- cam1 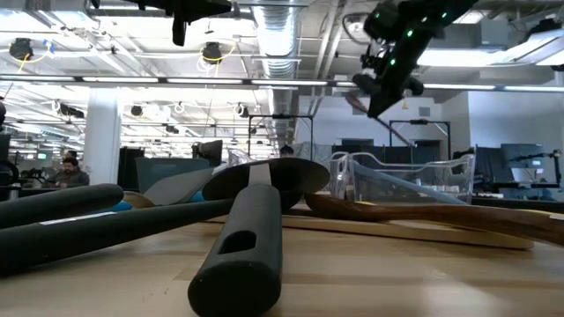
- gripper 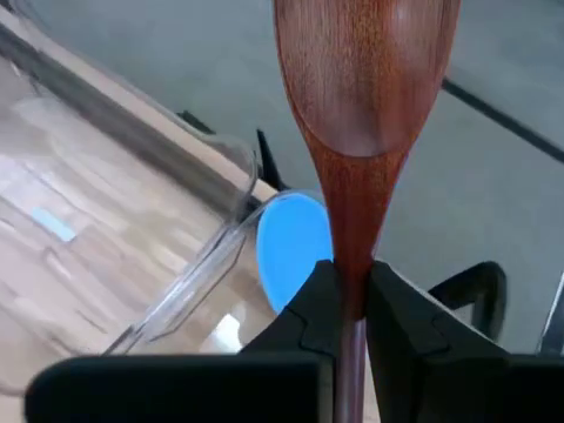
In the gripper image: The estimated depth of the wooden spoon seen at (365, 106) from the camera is 8.6 centimeters.
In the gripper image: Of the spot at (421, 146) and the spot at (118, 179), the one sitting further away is the spot at (421, 146).
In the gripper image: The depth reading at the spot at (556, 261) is 132.0 centimeters.
